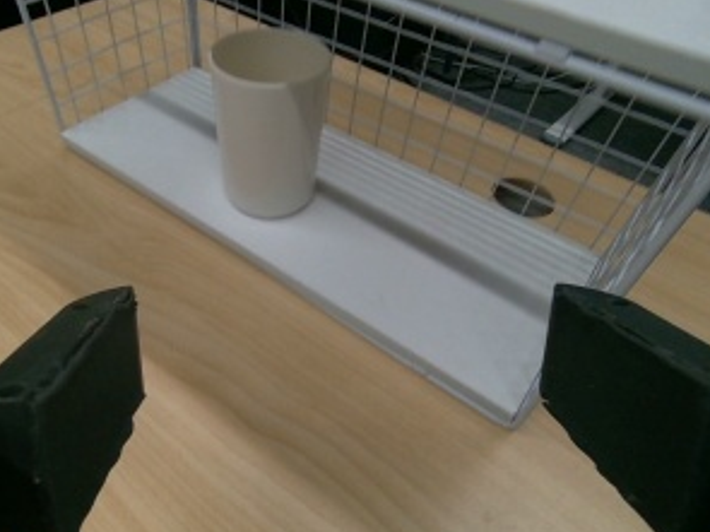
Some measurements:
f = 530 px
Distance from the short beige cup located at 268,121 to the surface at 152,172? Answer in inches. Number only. 5.2
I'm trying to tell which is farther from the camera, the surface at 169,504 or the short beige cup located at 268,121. short beige cup located at 268,121
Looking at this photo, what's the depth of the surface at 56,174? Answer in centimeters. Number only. 38.8
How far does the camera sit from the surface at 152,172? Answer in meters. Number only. 0.380
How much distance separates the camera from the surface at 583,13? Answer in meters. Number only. 0.166
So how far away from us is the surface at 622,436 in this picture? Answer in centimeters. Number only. 8.3
